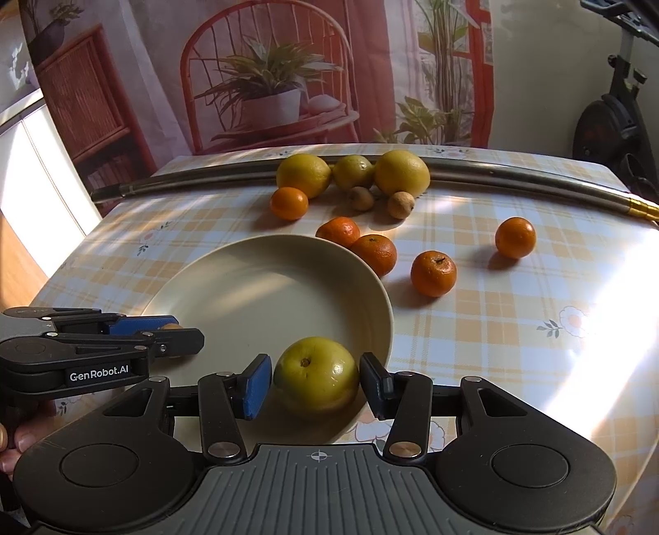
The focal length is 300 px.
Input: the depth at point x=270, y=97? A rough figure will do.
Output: roughly 62 cm
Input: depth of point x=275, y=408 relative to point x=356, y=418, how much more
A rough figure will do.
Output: roughly 5 cm
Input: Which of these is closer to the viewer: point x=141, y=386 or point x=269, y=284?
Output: point x=141, y=386
